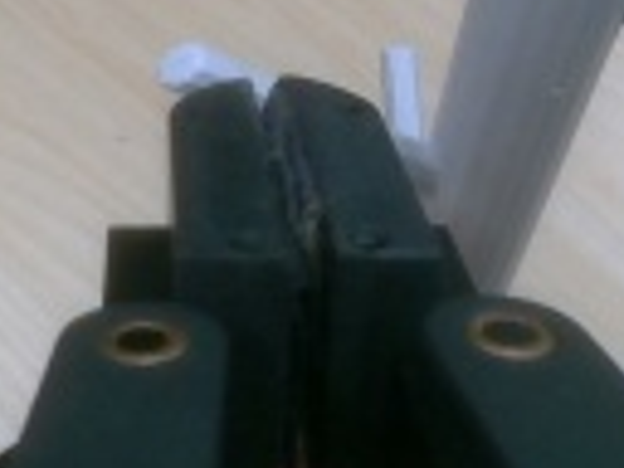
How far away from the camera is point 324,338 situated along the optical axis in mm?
85

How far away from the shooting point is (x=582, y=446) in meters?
0.065

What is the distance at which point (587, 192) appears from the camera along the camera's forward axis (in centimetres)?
42.0

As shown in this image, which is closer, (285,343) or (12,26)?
(285,343)

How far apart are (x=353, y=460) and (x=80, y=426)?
0.096 feet

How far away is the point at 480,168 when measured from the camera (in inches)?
6.37

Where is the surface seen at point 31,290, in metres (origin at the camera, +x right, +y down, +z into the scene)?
(-0.099, 0.020, 0.369)

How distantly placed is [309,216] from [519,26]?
0.061 meters

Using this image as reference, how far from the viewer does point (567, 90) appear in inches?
5.79

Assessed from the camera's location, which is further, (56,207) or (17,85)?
(17,85)

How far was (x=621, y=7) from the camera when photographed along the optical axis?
0.136m

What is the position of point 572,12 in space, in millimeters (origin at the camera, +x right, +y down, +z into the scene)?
(32, -28, 134)

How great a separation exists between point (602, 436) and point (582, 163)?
1.225 ft

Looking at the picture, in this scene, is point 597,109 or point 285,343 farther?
point 597,109

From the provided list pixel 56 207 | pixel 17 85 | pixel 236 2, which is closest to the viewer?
pixel 56 207

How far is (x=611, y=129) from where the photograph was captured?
17.32 inches

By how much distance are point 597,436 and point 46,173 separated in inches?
13.96

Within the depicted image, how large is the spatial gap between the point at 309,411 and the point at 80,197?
31.8cm

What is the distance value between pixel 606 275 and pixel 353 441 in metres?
0.328

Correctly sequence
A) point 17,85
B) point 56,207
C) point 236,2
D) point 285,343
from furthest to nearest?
1. point 236,2
2. point 17,85
3. point 56,207
4. point 285,343

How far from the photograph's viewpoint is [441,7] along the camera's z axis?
0.475 m

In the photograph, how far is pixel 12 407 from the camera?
0.345 meters

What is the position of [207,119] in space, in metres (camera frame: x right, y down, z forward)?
(-0.011, -0.011, 0.104)
